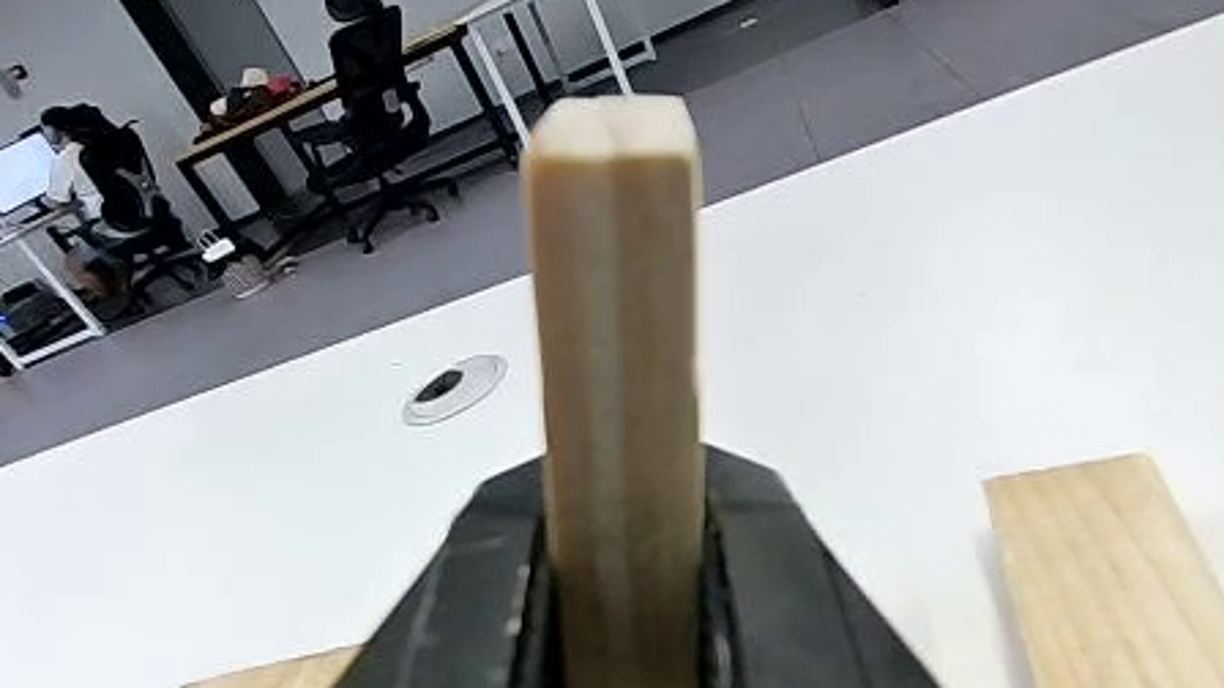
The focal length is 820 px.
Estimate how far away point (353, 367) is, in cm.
48.3
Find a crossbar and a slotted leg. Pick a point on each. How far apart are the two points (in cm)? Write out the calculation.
Crossbar: pixel (613, 479), depth ~ 6.9 cm
Slotted leg: pixel (1159, 667), depth ~ 15.1 cm
Difference in the image plane ~ 10.5 cm
Depth difference = 15.1 - 6.9 = 8.2 cm
Straight-line distance = sqrt(difference in the image plane**2 + depth difference**2) = sqrt(10.5**2 + 8.2**2) = 13.3 cm
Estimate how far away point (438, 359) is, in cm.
44.6
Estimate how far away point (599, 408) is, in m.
0.067
